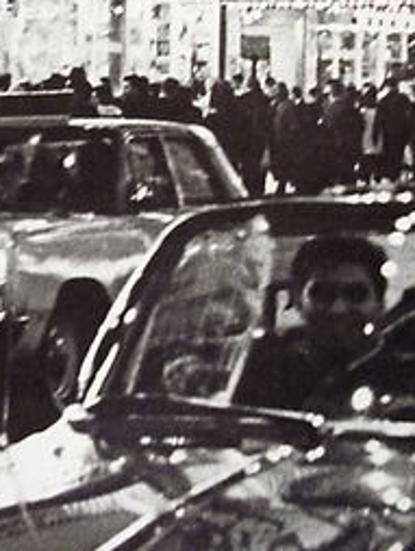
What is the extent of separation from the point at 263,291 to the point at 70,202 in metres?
6.85

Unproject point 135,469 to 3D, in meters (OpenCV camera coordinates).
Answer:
(-0.13, 0.34, 3.85)

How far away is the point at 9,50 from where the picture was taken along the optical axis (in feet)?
98.4

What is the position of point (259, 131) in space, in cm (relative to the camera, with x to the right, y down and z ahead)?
(65, -180, 2734)

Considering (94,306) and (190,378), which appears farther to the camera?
(94,306)

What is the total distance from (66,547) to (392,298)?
131cm

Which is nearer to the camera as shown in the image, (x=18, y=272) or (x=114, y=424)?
(x=114, y=424)

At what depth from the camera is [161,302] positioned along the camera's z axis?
4492mm

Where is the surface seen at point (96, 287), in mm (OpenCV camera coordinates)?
(-563, 61, 11119)

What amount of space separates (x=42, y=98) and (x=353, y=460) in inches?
308

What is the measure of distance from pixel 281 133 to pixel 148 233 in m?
16.9

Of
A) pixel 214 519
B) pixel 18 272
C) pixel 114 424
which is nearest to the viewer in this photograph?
pixel 214 519

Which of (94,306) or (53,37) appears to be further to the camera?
(53,37)

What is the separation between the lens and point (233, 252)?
4.59m

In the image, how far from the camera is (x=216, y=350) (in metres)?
4.44

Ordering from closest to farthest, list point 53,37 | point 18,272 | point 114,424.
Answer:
point 114,424 → point 18,272 → point 53,37

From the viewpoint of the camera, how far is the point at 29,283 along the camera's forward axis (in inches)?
419

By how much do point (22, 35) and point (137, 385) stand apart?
25.9 m

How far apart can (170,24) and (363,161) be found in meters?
3.61

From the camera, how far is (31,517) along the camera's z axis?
3.58m

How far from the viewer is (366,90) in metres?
36.1

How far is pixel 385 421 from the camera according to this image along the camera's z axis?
3973 mm

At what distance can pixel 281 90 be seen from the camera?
95.2 ft
